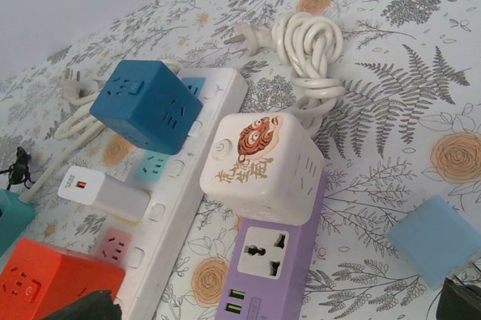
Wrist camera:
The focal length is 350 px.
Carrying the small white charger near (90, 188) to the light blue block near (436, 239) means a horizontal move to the right in the frame.
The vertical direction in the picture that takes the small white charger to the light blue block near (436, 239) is down.
